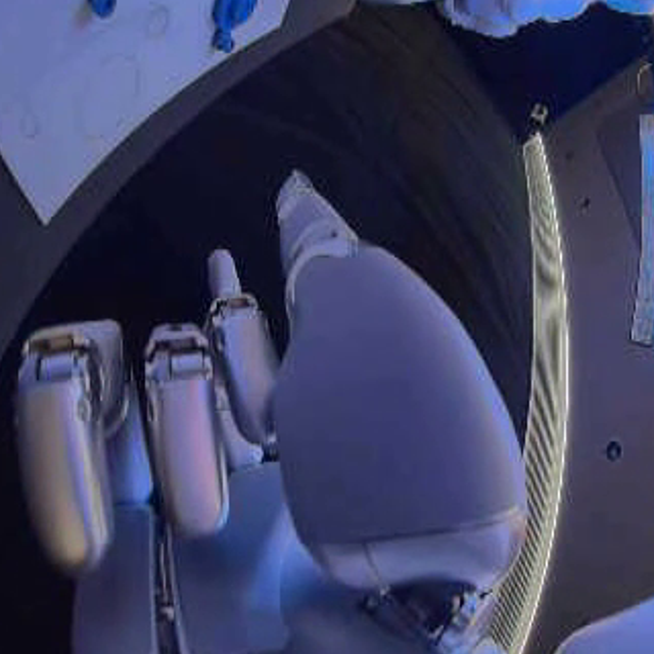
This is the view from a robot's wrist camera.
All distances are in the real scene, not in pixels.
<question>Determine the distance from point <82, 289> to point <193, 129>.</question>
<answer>around 230 mm</answer>
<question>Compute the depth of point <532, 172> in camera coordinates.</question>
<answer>around 1892 mm</answer>
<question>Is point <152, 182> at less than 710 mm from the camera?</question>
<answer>yes</answer>
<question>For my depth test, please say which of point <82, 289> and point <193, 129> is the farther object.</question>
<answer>point <193, 129></answer>
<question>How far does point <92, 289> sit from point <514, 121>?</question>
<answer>around 3221 mm</answer>
